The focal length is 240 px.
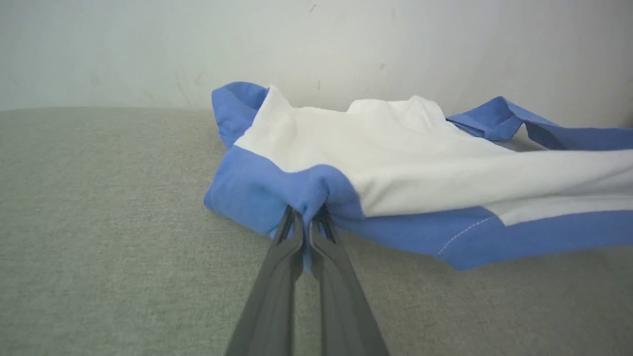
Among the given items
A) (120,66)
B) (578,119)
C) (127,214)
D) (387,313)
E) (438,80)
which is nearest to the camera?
(387,313)

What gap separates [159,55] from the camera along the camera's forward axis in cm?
39.5

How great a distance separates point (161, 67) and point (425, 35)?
46.4cm

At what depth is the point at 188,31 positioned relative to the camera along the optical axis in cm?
37.9

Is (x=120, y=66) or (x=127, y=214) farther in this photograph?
(x=120, y=66)

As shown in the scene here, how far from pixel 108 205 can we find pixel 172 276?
0.326 feet

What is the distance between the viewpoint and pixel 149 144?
28.2 centimetres

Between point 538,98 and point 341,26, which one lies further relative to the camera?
point 538,98

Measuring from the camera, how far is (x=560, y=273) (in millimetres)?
185

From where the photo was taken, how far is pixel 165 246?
6.92 inches

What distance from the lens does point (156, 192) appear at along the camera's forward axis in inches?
8.62

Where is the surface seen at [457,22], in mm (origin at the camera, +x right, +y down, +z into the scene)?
(254, -265, 423)

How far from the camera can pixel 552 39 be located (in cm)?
46.4

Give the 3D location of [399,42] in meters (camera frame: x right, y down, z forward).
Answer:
(0.153, -0.233, 0.433)

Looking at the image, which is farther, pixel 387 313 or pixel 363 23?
pixel 363 23

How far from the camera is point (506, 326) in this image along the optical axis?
0.505 ft

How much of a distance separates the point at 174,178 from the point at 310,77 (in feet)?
1.031

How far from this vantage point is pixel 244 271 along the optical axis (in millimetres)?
165

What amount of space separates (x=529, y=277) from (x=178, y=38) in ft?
1.722

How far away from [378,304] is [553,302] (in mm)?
133

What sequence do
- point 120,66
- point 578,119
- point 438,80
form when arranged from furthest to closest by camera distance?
point 578,119 > point 438,80 > point 120,66

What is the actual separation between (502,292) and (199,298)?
0.209 meters

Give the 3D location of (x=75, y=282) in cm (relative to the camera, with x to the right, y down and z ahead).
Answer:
(-15.4, 7.1, 15.0)
